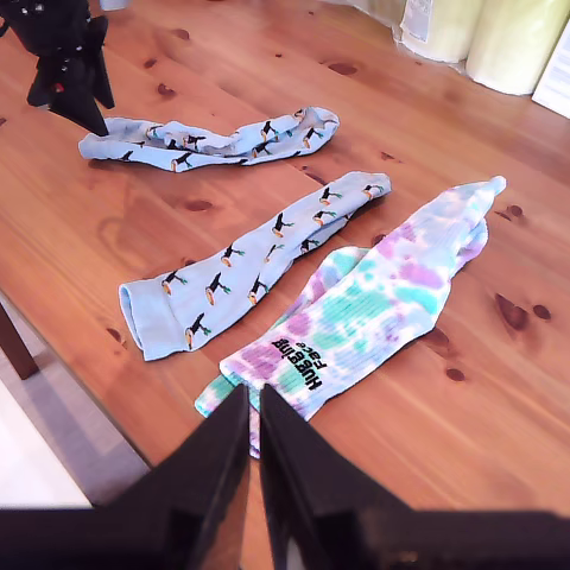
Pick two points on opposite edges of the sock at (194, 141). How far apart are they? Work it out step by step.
True size ≈ 27.9 cm
Edge pixels: (78, 148), (332, 134)
Apparent size = √((332 - 78)² + (148 - 134)²) = 254 px
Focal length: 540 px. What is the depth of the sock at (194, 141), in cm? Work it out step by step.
Depth = focal length · true size / apparent size = 540 · 27.9 / 254 = 59.3 cm
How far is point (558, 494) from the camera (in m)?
0.37
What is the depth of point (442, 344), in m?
0.45
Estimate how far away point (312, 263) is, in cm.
50.4
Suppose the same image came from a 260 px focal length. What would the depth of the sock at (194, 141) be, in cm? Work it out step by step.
Depth = focal length · true size / apparent size = 260 · 27.9 / 254 = 28.6 cm
